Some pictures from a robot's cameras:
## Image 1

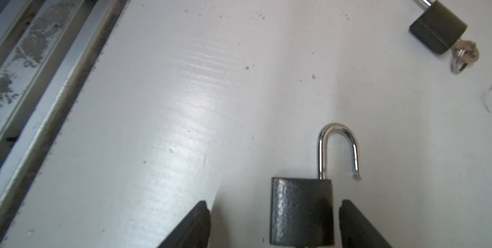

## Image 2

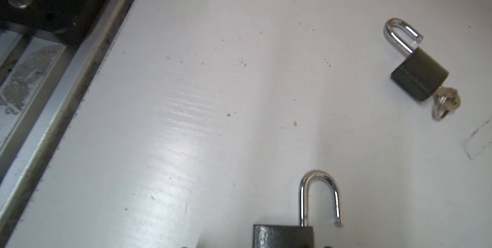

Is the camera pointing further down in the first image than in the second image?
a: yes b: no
a

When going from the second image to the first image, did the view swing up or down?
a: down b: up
a

